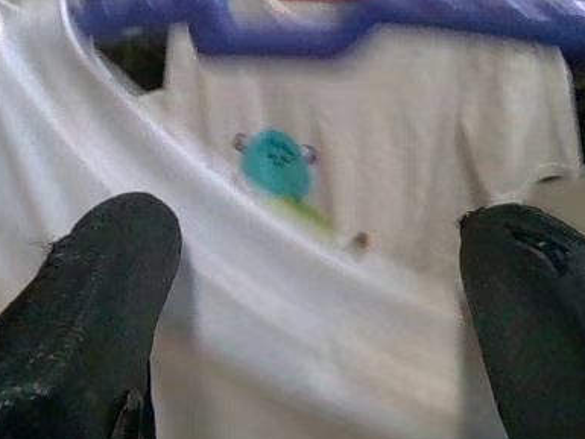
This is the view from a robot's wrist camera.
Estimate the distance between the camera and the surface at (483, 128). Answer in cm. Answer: 60.9 cm
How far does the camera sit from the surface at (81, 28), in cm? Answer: 15.4 cm
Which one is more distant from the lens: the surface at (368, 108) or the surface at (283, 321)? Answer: the surface at (368, 108)
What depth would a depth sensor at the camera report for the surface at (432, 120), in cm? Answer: 63.0 cm
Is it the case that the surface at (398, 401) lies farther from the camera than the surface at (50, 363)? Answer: yes
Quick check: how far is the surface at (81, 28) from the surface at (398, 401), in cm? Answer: 11.9 cm
